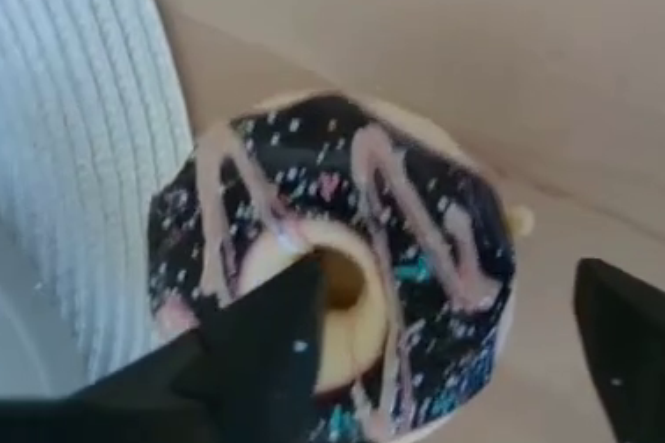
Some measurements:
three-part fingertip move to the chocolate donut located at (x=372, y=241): 0.6 inches to the left, 0.5 inches up, 0.3 inches back.
